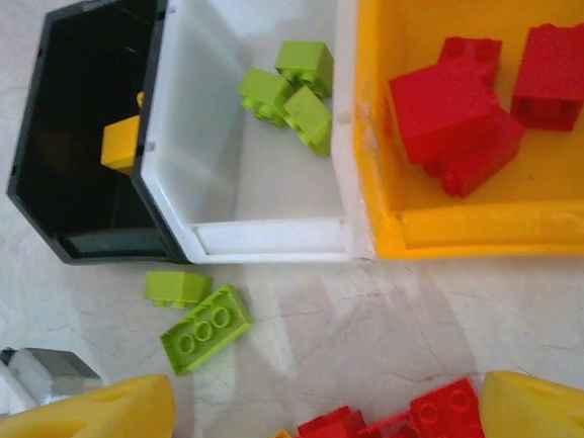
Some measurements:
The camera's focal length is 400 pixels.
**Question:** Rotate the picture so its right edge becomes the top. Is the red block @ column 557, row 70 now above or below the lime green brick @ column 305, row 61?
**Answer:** above

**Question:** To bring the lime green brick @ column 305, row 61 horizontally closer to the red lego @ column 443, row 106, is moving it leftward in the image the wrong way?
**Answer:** yes

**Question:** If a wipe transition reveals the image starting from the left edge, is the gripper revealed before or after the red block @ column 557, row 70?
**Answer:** before

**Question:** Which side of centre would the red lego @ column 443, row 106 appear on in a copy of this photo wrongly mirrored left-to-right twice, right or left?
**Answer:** right

